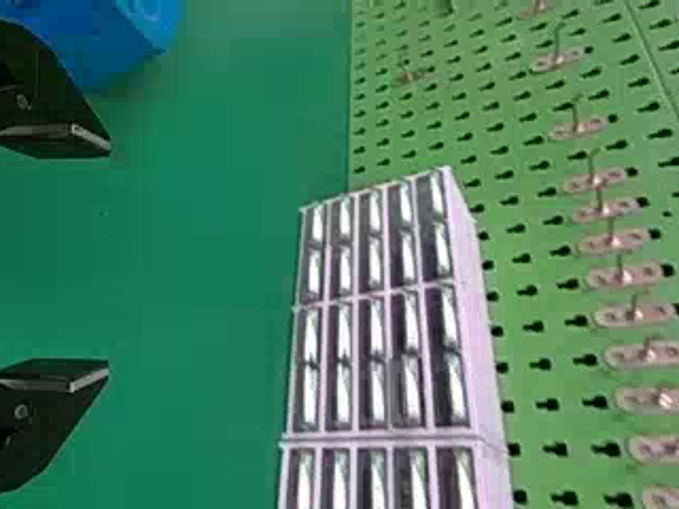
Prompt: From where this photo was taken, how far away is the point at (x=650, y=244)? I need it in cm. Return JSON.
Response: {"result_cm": 59.0}

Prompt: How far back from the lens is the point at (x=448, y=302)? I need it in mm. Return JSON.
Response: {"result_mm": 507}

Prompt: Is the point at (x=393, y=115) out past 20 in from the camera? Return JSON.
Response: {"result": true}

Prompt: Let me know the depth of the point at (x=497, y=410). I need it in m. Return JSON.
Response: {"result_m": 0.557}

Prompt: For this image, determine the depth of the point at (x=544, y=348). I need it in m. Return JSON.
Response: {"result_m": 0.589}

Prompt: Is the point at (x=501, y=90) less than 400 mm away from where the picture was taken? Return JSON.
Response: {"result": false}

